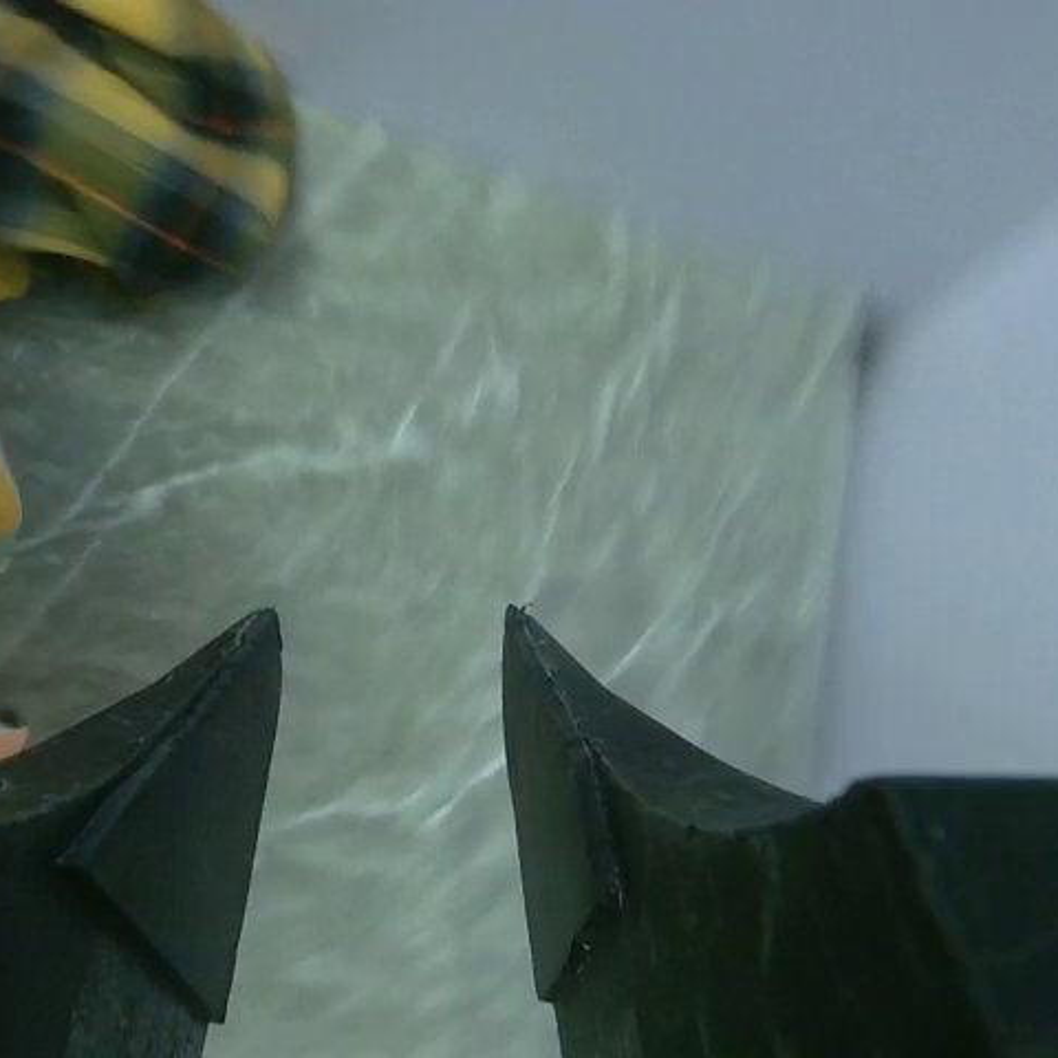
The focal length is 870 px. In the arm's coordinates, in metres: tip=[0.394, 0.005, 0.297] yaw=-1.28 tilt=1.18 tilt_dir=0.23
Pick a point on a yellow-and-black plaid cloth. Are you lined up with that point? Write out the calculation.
Yellow-and-black plaid cloth: pixel (115, 133)
Spot straight below the gripper: (322, 739)
Offset right in the image ≈ -0.111 m
Offset up in the image ≈ 0.268 m
Image right, in the arm's axes = (cos(yaw), sin(yaw)) = (cos(-1.28), sin(-1.28)) = (0.287, -0.958)
Image up, in the arm's axes = (-sin(yaw), cos(yaw)) = (0.958, 0.287)
Move = offset right × image right + offset up × image up = -0.111 × (0.287, -0.958) + 0.268 × (0.958, 0.287) = (0.225, 0.183) m
Target = tip + move = (0.394, 0.005) + (0.225, 0.183) = (0.619, 0.188) m
Length of the move = √(0.225² + 0.183²) = 0.290 m
Lined up (within 0.02 m)? 0.290 ≥ 0.02, so no
